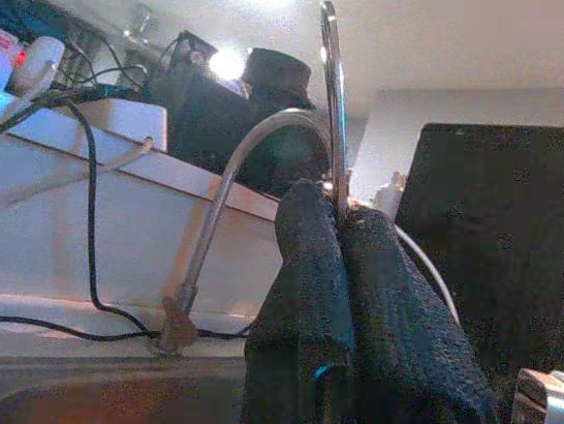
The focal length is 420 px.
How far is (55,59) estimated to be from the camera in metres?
0.43

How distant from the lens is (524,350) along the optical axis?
0.55 metres

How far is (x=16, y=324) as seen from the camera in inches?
18.10

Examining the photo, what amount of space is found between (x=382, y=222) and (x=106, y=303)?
0.52 meters

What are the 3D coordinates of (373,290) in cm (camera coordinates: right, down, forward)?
(1.5, 1.3, 6.7)

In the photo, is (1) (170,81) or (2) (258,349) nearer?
(2) (258,349)

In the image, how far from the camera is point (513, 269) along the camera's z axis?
57.6cm

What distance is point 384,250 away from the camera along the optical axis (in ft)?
0.25

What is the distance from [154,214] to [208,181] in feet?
0.27

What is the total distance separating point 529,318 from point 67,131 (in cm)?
61.1

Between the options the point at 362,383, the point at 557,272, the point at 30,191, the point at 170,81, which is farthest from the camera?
the point at 170,81

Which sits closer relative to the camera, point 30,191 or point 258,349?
point 258,349

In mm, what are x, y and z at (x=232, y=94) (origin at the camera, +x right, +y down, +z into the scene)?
(-83, -199, 715)

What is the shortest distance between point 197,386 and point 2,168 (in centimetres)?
33.4

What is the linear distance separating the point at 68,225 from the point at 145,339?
17.9 centimetres

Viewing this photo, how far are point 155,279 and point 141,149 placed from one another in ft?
0.66

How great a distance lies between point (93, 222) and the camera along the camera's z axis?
0.42 metres

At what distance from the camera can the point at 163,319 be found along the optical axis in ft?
1.90

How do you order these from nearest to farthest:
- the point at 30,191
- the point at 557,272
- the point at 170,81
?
1. the point at 30,191
2. the point at 557,272
3. the point at 170,81

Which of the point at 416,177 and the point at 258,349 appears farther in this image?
the point at 416,177

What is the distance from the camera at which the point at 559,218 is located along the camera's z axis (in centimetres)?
55.2

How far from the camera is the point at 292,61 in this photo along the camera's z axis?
32.41 inches

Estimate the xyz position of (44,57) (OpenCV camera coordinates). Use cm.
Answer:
(-23.9, -15.6, 42.8)
